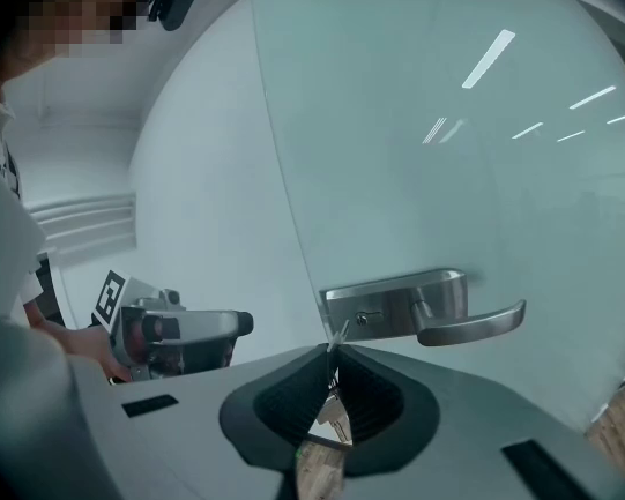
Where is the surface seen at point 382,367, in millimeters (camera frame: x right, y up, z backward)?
(30, -52, -63)

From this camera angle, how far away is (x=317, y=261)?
22.8 centimetres

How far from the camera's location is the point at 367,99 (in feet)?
0.568

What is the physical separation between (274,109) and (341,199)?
176 mm

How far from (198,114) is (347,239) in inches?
17.80

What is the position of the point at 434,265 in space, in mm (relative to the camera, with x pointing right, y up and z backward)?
(143, -17, -175)

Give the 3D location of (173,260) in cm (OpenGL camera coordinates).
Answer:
(-27.2, -1.8, -29.8)

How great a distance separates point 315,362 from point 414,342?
18.7 cm

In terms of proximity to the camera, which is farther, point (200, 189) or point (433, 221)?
point (200, 189)

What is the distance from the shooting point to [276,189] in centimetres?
25.4

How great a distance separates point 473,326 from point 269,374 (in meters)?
0.160

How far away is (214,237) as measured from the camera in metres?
0.296

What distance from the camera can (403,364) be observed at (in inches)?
2.50

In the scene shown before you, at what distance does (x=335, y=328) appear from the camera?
21.7 centimetres

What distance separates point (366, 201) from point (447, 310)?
0.161 metres

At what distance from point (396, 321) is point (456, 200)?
0.160 m

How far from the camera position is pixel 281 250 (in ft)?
0.857

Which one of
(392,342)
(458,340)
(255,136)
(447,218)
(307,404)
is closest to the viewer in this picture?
(307,404)

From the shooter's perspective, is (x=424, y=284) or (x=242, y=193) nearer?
(x=424, y=284)

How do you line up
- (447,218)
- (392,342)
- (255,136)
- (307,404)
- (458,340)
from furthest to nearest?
(255,136)
(392,342)
(447,218)
(458,340)
(307,404)

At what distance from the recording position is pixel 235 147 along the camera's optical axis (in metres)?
0.275

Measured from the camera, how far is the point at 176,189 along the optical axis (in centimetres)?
31.3

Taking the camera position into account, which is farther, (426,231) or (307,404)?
(426,231)
